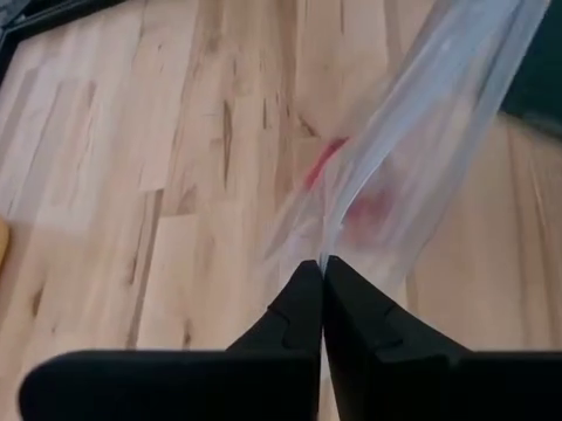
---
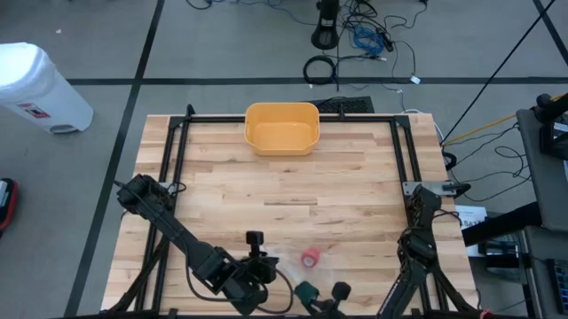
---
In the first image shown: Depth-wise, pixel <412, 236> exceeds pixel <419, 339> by twenty-two centimetres.
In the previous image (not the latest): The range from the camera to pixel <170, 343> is thirty-one centimetres.
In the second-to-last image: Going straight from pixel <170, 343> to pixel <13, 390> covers eighteen centimetres.
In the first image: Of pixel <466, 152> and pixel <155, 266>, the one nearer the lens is pixel <466, 152>.
